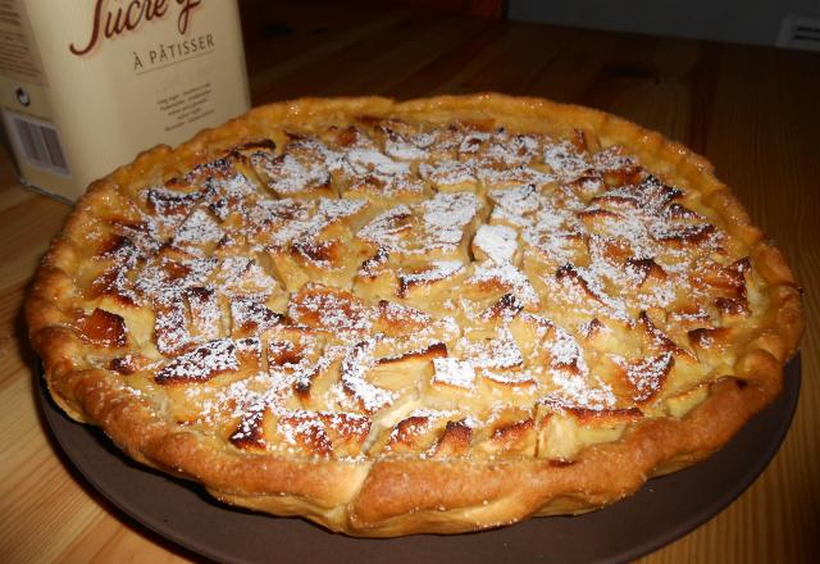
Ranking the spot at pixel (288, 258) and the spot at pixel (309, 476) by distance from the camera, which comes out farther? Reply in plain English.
The spot at pixel (288, 258), by depth.
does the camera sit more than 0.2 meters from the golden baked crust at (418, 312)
yes
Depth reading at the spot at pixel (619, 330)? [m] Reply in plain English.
Around 0.337 meters.
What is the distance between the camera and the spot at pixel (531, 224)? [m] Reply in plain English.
It's about 0.388 meters away.
